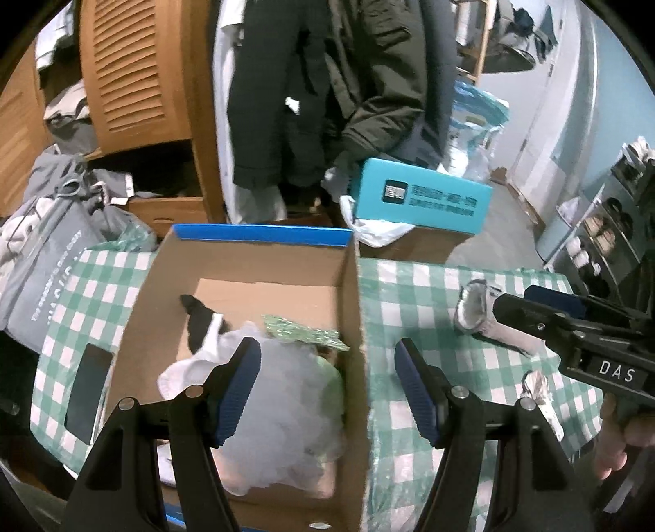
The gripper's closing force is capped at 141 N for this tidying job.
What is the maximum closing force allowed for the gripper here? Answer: The closing force is capped at 141 N.
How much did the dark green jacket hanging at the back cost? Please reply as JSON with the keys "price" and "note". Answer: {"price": null, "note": "The photo doesn't show what the jacket cost."}
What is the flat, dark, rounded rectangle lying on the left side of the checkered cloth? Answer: It looks like a smartphone lying on the cloth.
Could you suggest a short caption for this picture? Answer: Gripper over a checkered tabletop
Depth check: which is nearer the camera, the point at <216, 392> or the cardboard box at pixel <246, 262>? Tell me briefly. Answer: The point at <216, 392> sits closer.
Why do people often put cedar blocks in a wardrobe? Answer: Cedar's scent helps keep moths away and leaves clothes smelling fresh.
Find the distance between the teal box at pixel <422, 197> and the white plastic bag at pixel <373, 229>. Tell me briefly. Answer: It comes to 5.3 in.
